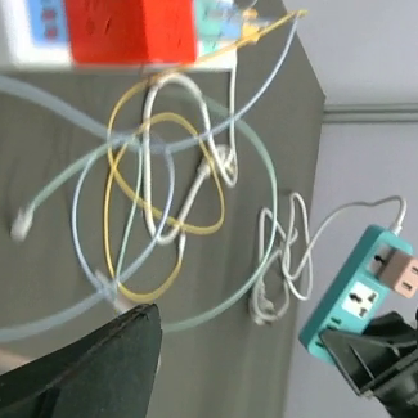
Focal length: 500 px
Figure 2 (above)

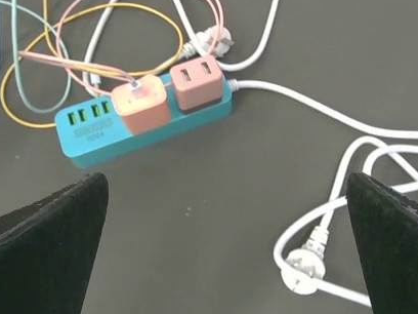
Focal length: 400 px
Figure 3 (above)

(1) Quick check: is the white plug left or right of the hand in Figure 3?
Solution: Right
